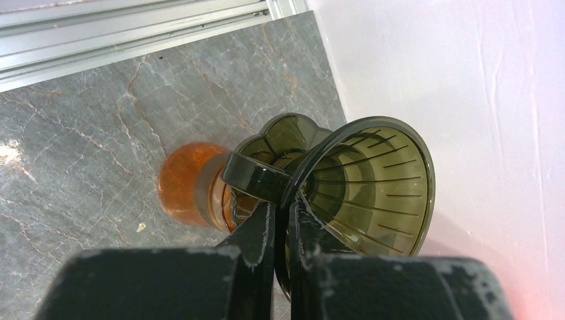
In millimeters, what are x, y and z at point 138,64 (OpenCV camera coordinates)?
(-144, -93, 276)

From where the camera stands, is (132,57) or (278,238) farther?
(132,57)

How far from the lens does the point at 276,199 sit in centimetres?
12.4

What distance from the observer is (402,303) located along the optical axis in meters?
0.030

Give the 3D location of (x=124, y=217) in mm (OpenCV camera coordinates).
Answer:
(-154, 54, 271)

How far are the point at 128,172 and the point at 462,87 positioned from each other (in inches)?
14.46

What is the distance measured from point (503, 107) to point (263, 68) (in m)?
0.275

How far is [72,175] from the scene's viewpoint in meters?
0.245

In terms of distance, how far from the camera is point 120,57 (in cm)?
26.7

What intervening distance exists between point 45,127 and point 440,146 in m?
0.426

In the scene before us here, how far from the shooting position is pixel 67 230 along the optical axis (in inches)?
9.63

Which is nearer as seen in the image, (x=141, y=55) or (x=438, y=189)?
(x=141, y=55)

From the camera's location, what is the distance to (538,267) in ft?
1.179

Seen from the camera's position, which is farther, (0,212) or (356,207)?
(0,212)

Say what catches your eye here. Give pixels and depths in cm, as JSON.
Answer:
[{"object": "amber cup", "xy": [183, 185], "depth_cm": 26.5}]

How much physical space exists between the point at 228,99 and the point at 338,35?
0.629ft

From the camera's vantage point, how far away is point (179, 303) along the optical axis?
0.097ft

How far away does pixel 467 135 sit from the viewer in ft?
1.137
